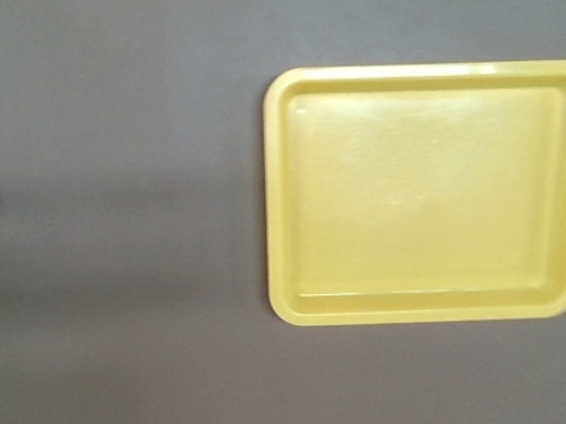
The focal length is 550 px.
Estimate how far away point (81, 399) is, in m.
0.64
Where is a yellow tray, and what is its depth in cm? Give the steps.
Pixel: (432, 189)
Endpoints: (433, 65), (441, 322)
Apparent size = sqrt((441 - 433)^2 + (322 - 65)^2) = 257 px
True size: about 26.4 cm
Distance = focal length * true size / apparent size = 550 * 26.4 / 257 = 56.5 cm
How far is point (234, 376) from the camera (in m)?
0.64
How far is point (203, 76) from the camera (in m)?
0.55
